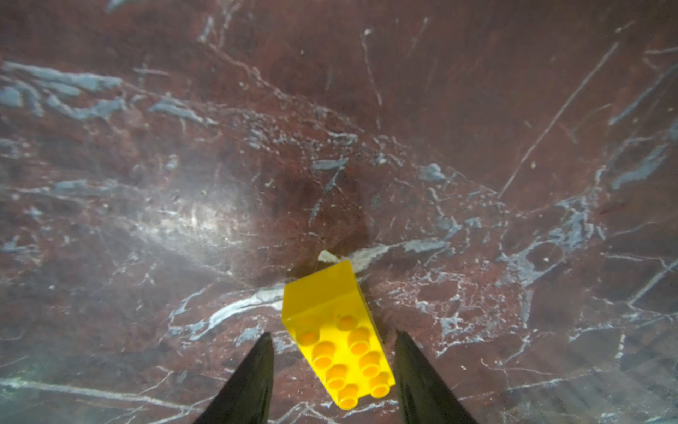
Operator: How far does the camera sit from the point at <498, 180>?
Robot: 10.1cm
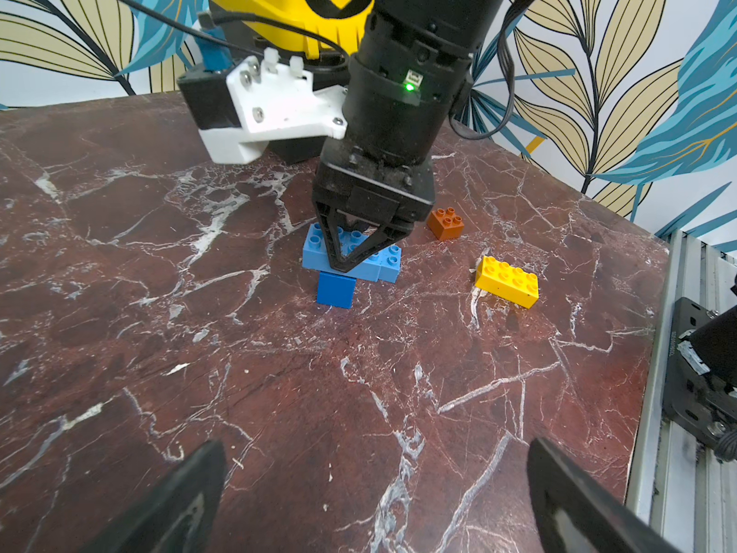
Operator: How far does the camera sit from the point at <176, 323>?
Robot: 25.0cm
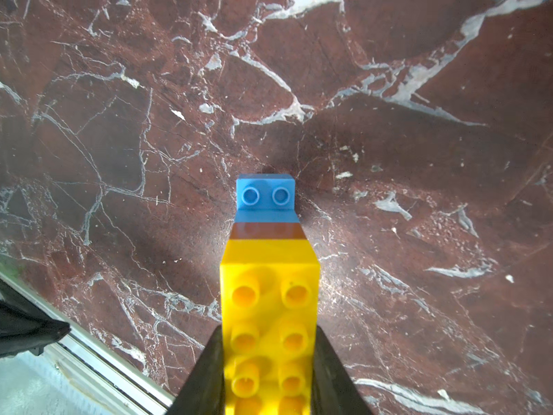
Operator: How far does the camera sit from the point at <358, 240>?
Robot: 18.0cm
